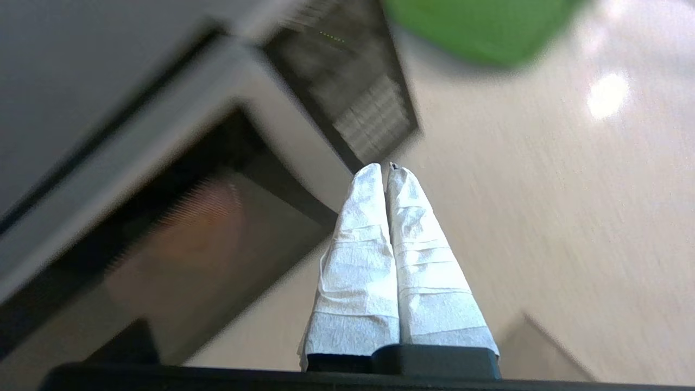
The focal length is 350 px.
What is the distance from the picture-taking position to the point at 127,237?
206mm

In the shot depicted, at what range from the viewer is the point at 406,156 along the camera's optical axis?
0.463 m

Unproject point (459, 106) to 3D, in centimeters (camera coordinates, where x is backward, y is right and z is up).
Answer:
(-46.9, 14.7, 12.2)

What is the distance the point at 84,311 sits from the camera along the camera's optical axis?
22.7 centimetres

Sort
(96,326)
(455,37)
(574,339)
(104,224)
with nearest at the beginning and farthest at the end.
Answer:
(104,224), (96,326), (574,339), (455,37)

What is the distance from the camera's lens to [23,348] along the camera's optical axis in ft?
0.707

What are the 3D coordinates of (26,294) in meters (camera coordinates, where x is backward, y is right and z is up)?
(-0.185, -0.172, -0.051)

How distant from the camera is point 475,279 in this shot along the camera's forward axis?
1.289ft

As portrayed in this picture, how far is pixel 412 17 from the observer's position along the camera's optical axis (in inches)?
21.13

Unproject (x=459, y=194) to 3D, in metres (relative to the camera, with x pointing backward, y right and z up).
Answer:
(-0.429, 0.134, 0.004)

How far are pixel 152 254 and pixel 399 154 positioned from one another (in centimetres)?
31.9

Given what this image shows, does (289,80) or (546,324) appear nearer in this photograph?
(289,80)

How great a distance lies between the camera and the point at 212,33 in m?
0.189

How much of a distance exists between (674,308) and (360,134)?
13.64 inches

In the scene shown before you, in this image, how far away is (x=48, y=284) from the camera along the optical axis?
0.625 ft

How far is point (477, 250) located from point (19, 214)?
392mm

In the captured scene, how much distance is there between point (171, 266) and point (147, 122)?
118mm

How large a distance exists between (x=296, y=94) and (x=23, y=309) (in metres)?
0.204

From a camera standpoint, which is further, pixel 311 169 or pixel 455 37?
pixel 455 37

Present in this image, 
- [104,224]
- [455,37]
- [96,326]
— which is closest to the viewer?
[104,224]

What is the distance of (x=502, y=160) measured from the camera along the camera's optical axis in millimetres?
429

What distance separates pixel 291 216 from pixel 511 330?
26.0 cm

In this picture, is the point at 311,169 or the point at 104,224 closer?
the point at 104,224
